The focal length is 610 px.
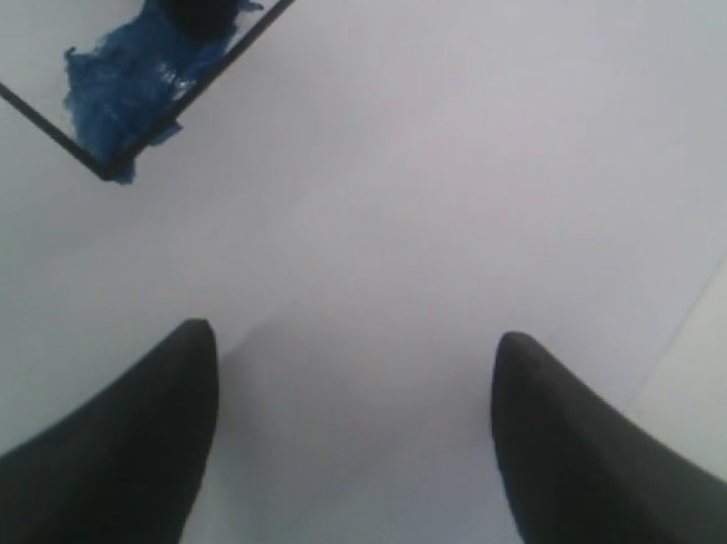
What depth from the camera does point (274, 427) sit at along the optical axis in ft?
0.45

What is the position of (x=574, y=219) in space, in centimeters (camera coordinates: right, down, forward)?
(5.2, -1.3, 15.1)

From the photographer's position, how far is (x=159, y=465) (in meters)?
0.09

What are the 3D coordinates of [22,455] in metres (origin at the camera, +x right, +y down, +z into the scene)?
(-0.040, 0.021, 0.074)

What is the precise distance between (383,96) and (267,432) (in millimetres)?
87

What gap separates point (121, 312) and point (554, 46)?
129 millimetres

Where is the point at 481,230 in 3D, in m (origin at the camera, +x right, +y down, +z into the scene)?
(0.029, -0.010, 0.150)

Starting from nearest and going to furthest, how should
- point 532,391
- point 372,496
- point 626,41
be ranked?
1. point 532,391
2. point 372,496
3. point 626,41

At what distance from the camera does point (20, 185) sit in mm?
147

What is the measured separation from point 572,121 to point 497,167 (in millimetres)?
24

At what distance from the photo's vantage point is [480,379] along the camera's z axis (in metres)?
0.14

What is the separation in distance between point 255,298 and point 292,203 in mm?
25

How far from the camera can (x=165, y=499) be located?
0.313ft

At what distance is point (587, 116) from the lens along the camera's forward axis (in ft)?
0.52

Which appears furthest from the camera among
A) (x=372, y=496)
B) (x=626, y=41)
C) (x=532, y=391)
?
(x=626, y=41)

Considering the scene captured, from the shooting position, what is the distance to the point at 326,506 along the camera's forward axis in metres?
0.13

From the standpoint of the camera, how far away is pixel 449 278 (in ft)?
0.48

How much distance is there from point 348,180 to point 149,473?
86 millimetres

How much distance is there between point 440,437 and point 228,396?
4.8cm

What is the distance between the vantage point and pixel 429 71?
0.16 m

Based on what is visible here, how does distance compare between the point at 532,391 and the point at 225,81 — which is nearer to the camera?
the point at 532,391

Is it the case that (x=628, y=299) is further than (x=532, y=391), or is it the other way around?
(x=628, y=299)
